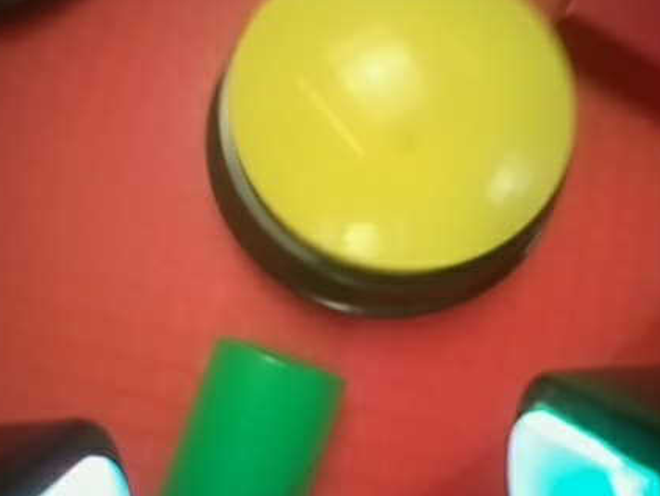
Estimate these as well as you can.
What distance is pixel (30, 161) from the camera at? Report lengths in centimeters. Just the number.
13.5
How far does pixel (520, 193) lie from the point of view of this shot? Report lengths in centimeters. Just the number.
10.2
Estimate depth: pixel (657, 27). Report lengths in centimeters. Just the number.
13.1
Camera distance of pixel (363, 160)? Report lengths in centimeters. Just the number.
10.0
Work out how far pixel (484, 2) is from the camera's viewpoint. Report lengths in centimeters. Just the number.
10.7
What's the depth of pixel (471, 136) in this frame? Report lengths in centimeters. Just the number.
10.1
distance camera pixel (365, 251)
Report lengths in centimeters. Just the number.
9.9
